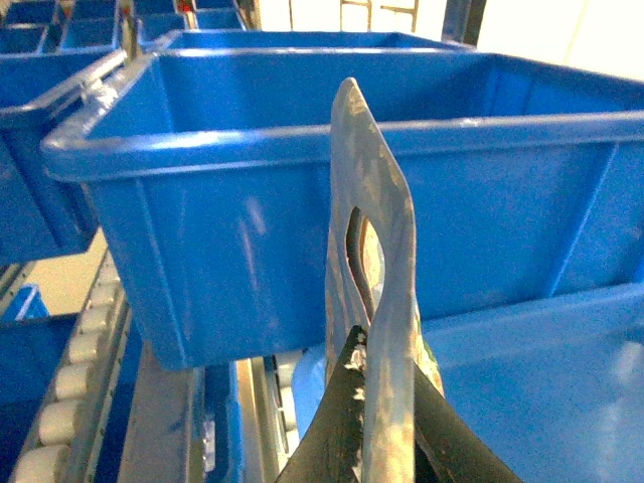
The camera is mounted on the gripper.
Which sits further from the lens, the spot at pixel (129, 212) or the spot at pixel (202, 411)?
The spot at pixel (202, 411)
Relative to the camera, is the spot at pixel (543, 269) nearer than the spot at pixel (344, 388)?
Nope
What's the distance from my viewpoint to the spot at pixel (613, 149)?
26.6 cm
